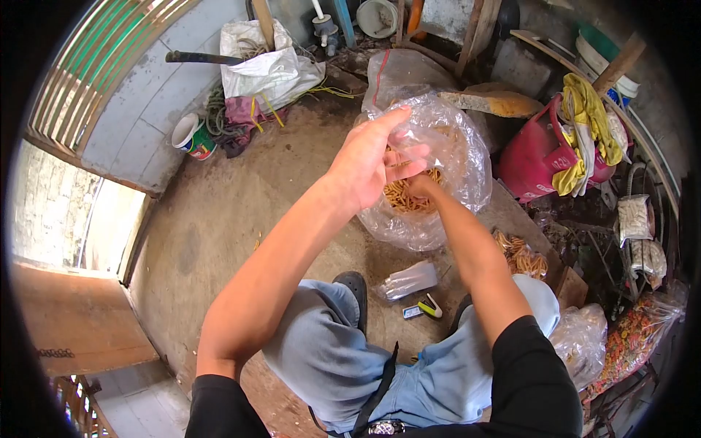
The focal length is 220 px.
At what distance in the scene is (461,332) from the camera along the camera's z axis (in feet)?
0.992

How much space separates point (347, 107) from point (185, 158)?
2.908 feet

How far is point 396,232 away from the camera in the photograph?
519 mm

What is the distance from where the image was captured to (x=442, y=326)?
2.163ft

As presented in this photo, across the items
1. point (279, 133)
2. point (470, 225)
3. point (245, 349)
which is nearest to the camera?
point (245, 349)

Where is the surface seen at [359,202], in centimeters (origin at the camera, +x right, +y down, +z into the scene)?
(0.6, -2.6, 23.0)

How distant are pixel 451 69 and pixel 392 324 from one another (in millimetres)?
990

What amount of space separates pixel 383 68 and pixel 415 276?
2.343 ft

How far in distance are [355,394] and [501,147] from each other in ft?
2.913

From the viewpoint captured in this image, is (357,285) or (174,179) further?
(174,179)

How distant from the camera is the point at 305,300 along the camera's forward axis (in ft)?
0.830

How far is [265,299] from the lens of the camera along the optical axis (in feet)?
0.664

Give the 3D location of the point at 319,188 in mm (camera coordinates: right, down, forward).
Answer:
(-32, -37, 208)

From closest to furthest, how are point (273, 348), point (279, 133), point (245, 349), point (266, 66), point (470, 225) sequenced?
point (245, 349)
point (273, 348)
point (470, 225)
point (266, 66)
point (279, 133)

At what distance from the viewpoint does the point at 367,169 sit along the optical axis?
0.212 meters

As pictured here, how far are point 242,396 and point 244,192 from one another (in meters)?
0.784

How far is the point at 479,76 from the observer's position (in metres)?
0.735

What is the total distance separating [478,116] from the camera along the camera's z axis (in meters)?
0.610

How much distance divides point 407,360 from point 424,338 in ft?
0.326

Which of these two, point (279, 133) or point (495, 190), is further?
point (279, 133)

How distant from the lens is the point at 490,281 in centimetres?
24.9

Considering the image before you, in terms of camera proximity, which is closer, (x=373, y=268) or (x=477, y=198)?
(x=477, y=198)

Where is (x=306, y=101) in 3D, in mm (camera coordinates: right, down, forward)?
(-203, -544, 840)
